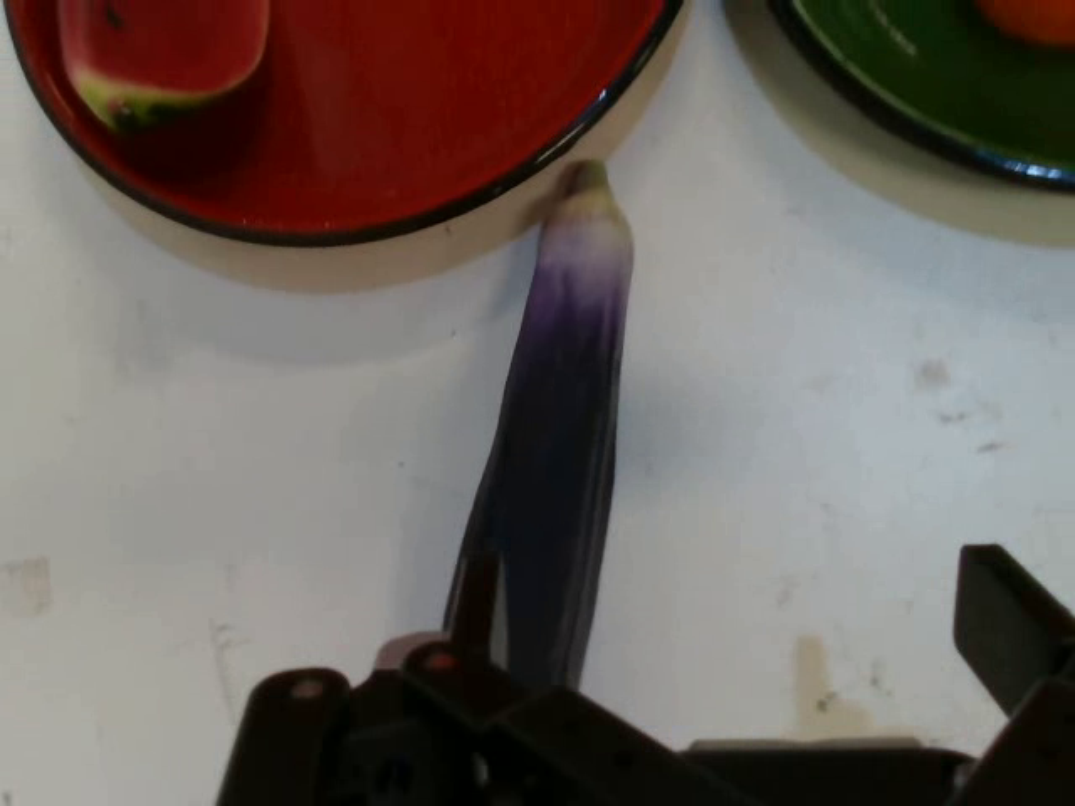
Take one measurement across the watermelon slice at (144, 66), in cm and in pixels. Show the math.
True size ≈ 6.1 cm
Edge pixels: (64, 66), (257, 66)
Size in pixels = 257 − 64 = 193 px
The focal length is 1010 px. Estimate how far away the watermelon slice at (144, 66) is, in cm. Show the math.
Distance from the camera = focal length × true size ÷ size in pixels = 1010 × 6.1 ÷ 193 = 31.9 cm
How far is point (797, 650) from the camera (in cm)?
30.3
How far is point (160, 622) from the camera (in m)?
0.346
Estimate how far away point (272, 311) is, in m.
0.356
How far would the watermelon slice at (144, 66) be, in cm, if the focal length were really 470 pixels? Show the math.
Distance from the camera = focal length × true size ÷ size in pixels = 470 × 6.1 ÷ 193 = 14.9 cm
